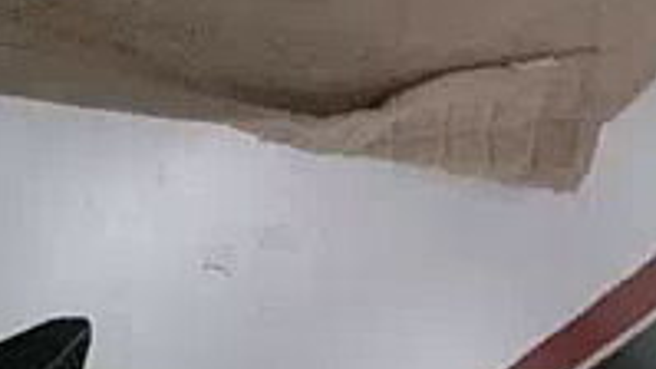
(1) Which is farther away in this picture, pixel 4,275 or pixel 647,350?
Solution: pixel 647,350
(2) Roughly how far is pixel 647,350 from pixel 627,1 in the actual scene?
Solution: approx. 124.4 in
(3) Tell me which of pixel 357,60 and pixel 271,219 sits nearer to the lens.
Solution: pixel 357,60
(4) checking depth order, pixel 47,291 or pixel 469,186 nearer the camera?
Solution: pixel 47,291
